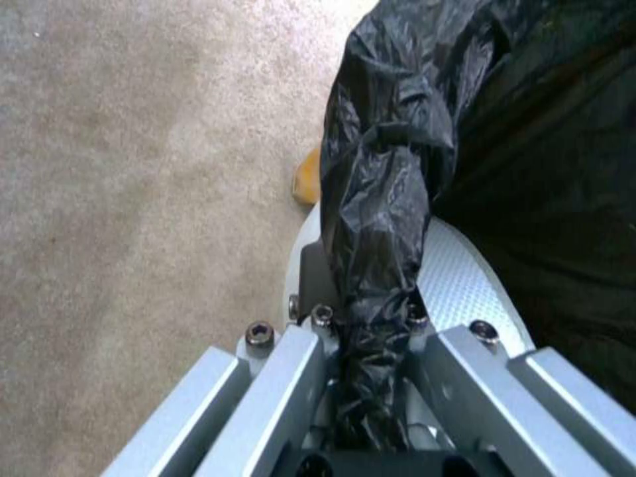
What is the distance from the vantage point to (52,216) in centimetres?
37.7

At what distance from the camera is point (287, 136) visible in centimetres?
53.4

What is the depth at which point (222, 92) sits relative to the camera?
0.505m

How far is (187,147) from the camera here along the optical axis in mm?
462

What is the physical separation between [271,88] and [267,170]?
116 millimetres

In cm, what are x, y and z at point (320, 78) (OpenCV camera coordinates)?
(0.7, -21.9, 59.2)

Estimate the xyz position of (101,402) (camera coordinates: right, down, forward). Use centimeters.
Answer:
(-23.9, 13.6, 35.6)

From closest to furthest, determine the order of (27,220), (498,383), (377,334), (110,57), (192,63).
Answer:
(498,383)
(377,334)
(27,220)
(110,57)
(192,63)

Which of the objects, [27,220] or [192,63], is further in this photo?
[192,63]

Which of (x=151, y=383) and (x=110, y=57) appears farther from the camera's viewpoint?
(x=110, y=57)

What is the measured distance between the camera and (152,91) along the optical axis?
0.460 meters

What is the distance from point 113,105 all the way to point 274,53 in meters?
0.260

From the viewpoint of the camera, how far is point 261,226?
48.0cm

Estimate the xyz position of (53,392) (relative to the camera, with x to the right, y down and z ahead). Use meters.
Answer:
(-0.281, 0.123, 0.341)

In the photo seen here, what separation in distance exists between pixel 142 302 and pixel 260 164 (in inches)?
8.65

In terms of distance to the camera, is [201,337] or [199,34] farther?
[199,34]

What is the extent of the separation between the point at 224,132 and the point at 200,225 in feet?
0.388

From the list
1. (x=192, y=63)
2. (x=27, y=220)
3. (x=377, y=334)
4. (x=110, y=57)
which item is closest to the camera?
(x=377, y=334)

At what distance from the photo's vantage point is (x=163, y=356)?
390 millimetres

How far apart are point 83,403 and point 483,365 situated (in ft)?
1.367

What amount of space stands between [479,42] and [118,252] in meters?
0.419

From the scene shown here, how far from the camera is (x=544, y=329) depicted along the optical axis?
221 mm

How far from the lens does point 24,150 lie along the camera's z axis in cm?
38.1
